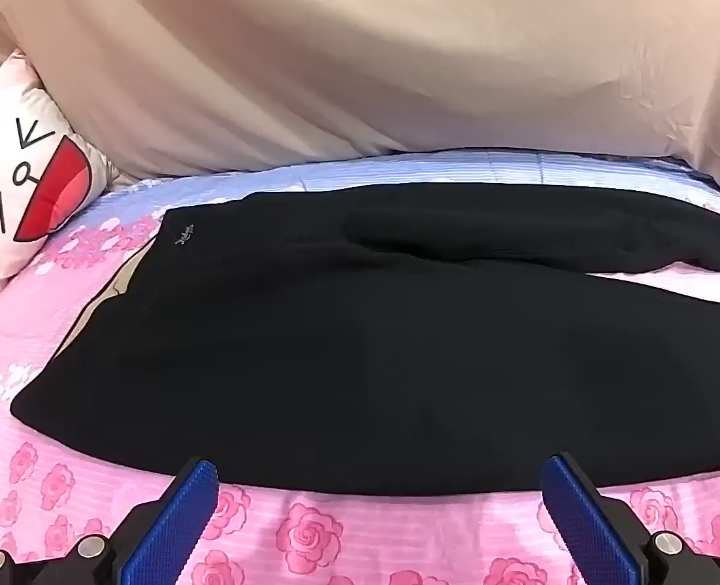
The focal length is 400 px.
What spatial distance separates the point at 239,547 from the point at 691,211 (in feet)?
1.936

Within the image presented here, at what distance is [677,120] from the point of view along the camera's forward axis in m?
0.404

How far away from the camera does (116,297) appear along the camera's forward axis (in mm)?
363

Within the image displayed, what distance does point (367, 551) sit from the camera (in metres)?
0.178

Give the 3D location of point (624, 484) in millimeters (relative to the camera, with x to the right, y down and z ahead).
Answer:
(155, 107, 179)

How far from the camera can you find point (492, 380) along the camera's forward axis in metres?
0.243

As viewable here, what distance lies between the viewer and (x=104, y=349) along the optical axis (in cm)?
30.2

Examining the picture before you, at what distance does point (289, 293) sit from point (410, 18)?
0.323 meters

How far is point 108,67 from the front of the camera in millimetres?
461

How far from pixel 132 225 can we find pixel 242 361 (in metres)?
0.400

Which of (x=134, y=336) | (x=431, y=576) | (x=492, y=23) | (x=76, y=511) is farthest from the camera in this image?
(x=492, y=23)

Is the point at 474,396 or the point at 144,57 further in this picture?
the point at 144,57

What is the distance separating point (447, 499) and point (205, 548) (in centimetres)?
14.1

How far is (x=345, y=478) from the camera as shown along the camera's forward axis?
20.6cm

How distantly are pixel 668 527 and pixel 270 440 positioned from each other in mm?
249

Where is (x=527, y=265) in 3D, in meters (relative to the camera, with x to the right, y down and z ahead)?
(0.142, -0.026, 0.326)

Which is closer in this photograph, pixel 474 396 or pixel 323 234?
pixel 474 396

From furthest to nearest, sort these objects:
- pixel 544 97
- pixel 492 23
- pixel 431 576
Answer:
pixel 544 97
pixel 492 23
pixel 431 576

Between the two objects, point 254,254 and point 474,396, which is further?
point 254,254

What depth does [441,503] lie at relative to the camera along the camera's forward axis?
195 mm

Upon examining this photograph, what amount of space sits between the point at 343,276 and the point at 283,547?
0.689 ft

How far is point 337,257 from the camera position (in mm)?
335

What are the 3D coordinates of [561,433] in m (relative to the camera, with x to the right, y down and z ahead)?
(0.119, 0.080, 0.208)
